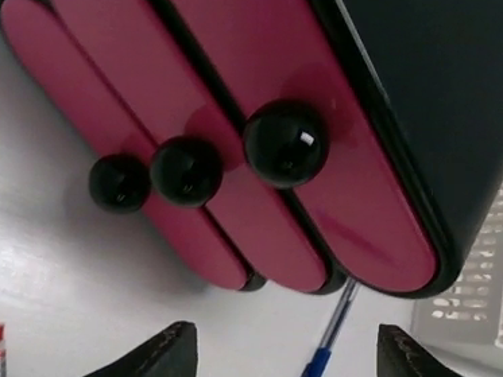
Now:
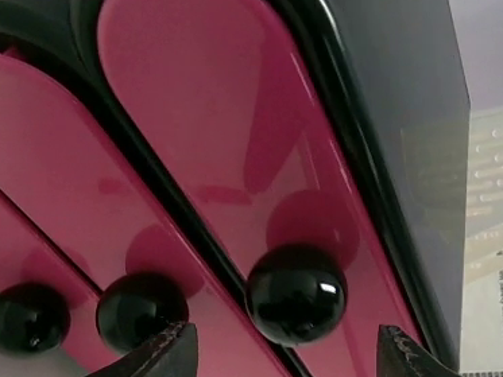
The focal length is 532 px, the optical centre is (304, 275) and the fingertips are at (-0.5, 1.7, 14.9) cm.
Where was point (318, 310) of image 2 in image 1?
[296, 152]
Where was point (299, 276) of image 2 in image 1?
[283, 123]
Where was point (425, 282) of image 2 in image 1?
[411, 149]
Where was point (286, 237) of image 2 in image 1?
[280, 93]
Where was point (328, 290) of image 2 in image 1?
[307, 138]
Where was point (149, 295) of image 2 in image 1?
[188, 151]
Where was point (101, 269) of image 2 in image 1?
[161, 132]
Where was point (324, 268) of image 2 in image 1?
[305, 119]
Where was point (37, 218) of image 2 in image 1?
[119, 89]
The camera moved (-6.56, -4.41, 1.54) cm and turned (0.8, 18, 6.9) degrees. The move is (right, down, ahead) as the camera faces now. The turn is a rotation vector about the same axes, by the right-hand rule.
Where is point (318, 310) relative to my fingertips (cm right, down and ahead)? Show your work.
Same point in image 1: (296, 152)
Lens distortion: small
With the camera's turn undone = (296, 152) rotated by (-0.8, -18, -6.9) degrees = (107, 165)
Shift in x = 107 - 318 = -211 px
Pixels from centre = 107 - 304 = -197 px
Depth = (focal length * move right - pixels from centre * move ahead) / shift = (532 * (-6.56) - (-197) * 1.54) / (-211) = (-3489.92 - (-303.38)) / (-211) = -3186.54 / (-211) = 15.1 cm
Right of the camera = (x - centre x) * depth / focal length = (318 - 304) * 15.1 / 532 = 0.4 cm
Down from the camera = (y - centre y) * depth / focal length = (310 - 275) * 15.1 / 532 = 1.0 cm
Offset = (right, down, depth) - fingertips = (0.4, 1.0, 15.1) - (-0.5, 1.7, 14.9) = (0.9, -0.7, 0.2) cm
Between the fingers? maybe
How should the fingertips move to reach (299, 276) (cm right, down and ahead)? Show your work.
Same point in image 1: (283, 123)
Lens distortion: small
With the camera's turn undone = (283, 123) rotated by (-0.8, -18, -6.9) degrees = (89, 135)
Shift in x = 89 - 299 = -210 px
Pixels from centre = 89 - 304 = -215 px
Depth = (focal length * move right - pixels from centre * move ahead) / shift = (532 * (-6.56) - (-215) * 1.54) / (-210) = (-3489.92 - (-331.1)) / (-210) = -3158.82 / (-210) = 15.0 cm
Right of the camera = (x - centre x) * depth / focal length = (299 - 304) * 15.0 / 532 = -0.1 cm
Down from the camera = (y - centre y) * depth / focal length = (276 - 275) * 15.0 / 532 = 0.0 cm
Offset = (right, down, depth) - fingertips = (-0.1, 0.0, 15.0) - (-0.5, 1.7, 14.9) = (0.4, -1.7, 0.1) cm
Between the fingers? maybe
